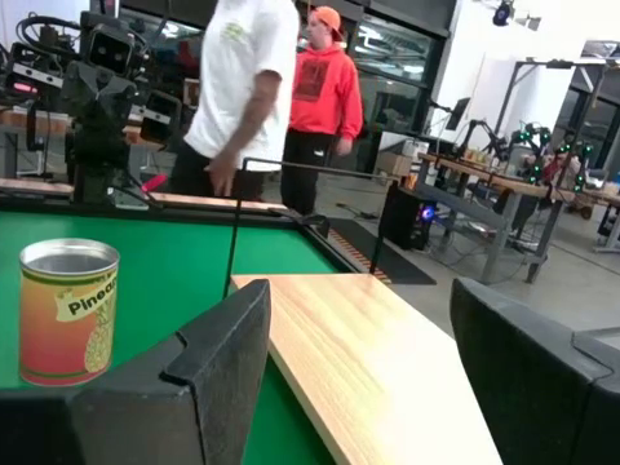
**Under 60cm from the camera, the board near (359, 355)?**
yes

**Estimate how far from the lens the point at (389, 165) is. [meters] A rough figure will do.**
I'd say 5.21m.

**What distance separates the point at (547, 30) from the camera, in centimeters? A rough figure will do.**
It's 461cm away.

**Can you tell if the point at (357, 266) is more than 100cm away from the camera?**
no

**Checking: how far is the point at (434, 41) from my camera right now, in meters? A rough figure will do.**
4.87m from the camera.

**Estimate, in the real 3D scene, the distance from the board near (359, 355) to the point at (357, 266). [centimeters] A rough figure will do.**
Around 31cm.

